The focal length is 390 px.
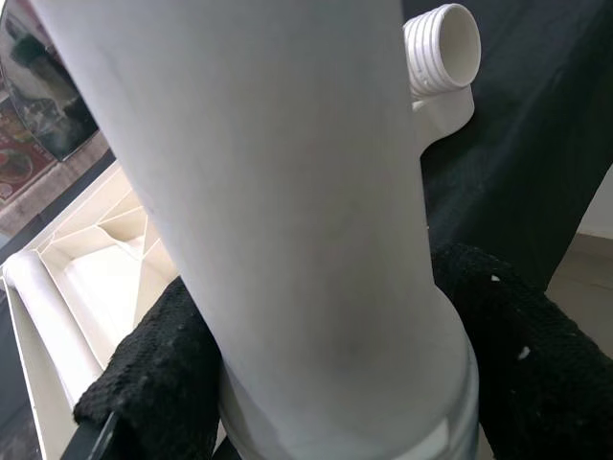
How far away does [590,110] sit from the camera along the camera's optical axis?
0.306 metres

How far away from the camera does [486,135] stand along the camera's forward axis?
28.4 centimetres

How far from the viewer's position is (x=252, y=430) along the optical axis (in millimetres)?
64

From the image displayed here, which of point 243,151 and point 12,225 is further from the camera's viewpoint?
point 12,225

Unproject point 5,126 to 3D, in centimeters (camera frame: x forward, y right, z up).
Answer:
(106.5, -83.9, 28.9)

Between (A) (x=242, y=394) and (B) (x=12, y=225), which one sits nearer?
(A) (x=242, y=394)

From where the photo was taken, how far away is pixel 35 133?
1.093m

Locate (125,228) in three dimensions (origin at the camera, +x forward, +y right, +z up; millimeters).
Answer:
(455, -216, 3)

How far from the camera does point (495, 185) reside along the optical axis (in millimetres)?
257

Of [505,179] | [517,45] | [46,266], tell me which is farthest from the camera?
[46,266]

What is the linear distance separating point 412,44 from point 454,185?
9.8 centimetres

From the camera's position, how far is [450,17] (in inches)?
9.72

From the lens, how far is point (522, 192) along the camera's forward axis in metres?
0.270

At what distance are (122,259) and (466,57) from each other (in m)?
0.394

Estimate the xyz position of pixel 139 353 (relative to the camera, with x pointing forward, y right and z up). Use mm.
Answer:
(59, -26, -19)

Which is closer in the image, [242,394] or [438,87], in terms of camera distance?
[242,394]

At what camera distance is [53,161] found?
1150 mm

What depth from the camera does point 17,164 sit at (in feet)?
3.637

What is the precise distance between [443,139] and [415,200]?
10.65 inches

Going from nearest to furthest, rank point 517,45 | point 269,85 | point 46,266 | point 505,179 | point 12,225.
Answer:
point 269,85 < point 505,179 < point 517,45 < point 46,266 < point 12,225

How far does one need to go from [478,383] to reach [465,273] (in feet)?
0.066

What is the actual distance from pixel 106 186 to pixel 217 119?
0.609m
